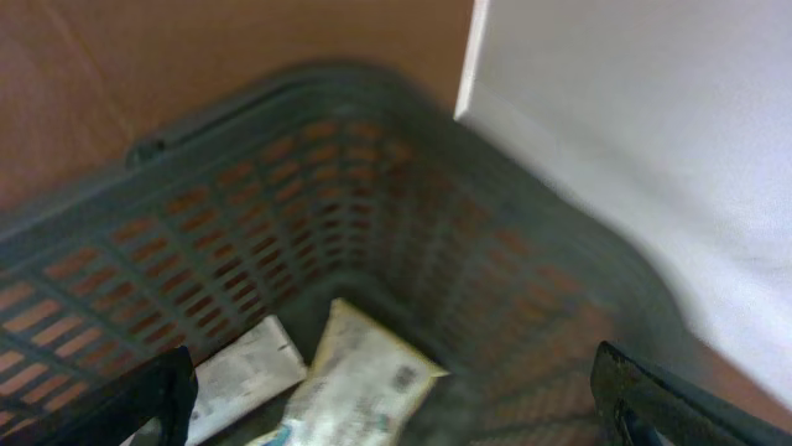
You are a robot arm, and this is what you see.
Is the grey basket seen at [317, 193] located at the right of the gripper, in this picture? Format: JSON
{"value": false}

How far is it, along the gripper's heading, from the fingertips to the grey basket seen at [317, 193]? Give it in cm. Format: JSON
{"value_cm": 26.9}

